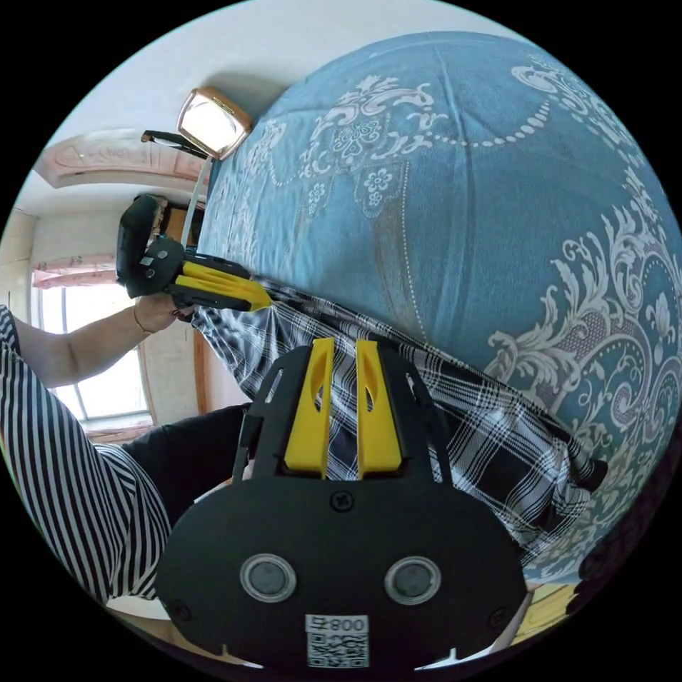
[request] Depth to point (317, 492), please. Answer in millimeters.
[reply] 45 millimeters.
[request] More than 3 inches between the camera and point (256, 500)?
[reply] Nope.
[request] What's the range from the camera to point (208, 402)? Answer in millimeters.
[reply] 2612 millimeters.
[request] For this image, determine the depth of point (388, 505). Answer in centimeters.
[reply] 4.2 centimeters.
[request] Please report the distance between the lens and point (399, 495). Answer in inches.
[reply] 1.7 inches.
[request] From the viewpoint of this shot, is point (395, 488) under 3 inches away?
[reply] Yep.
